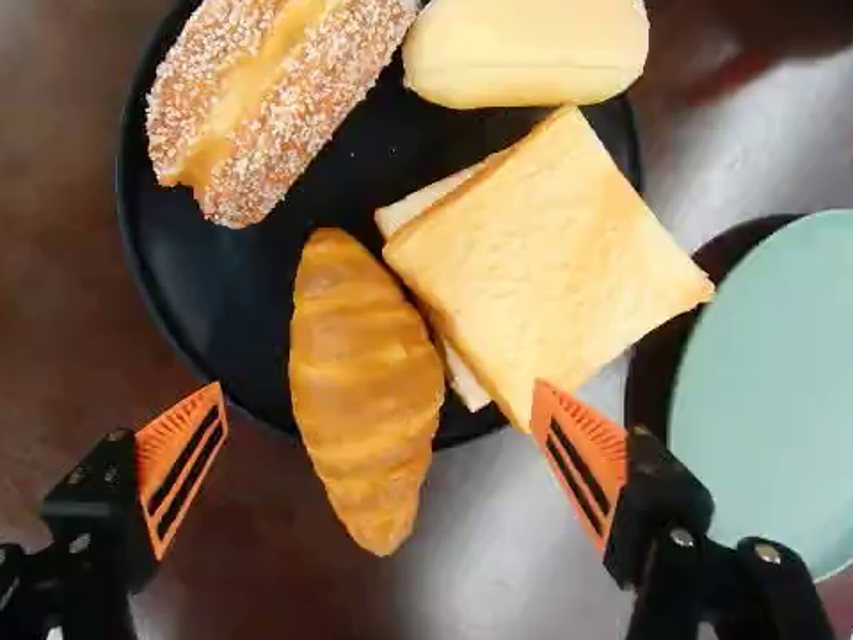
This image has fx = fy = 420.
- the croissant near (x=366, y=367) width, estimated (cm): 6
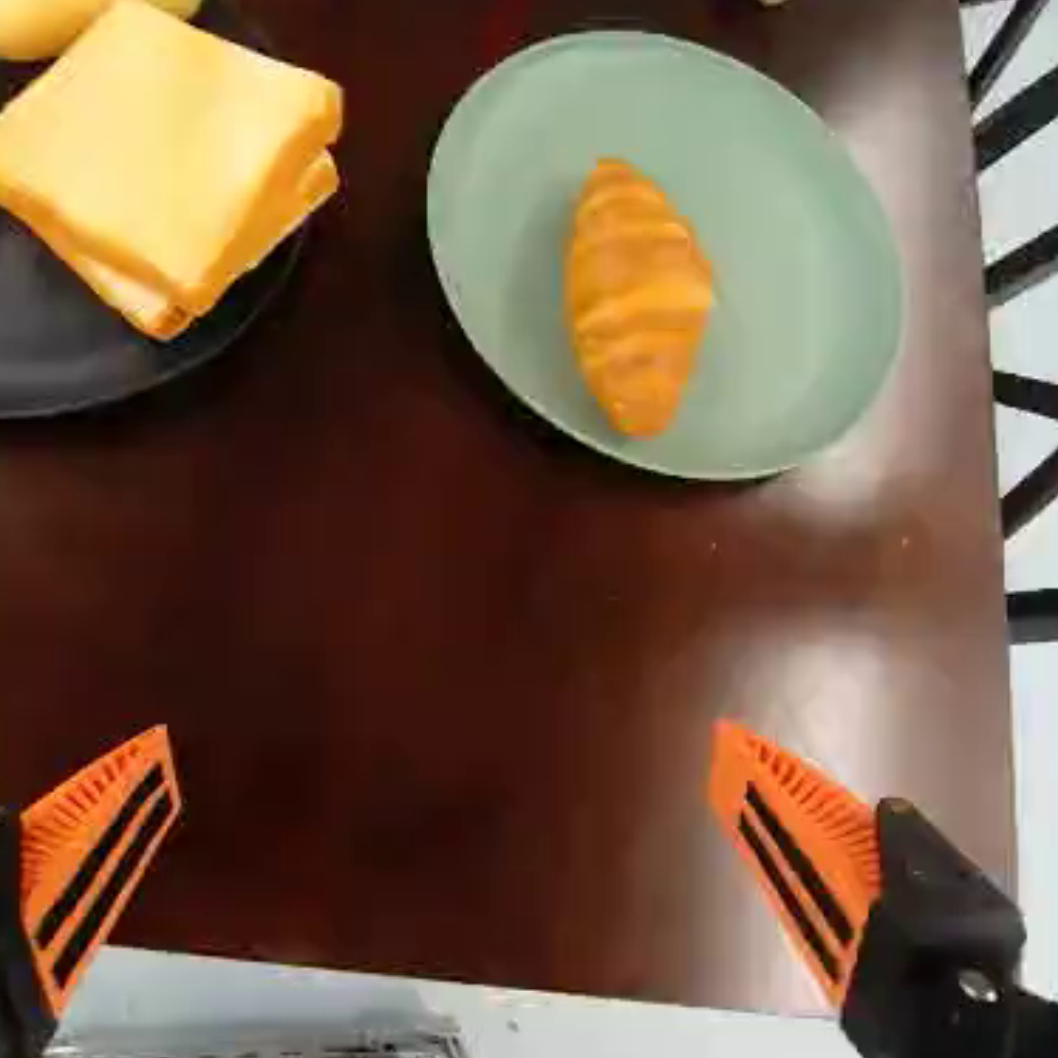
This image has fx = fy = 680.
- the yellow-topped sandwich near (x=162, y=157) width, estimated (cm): 12
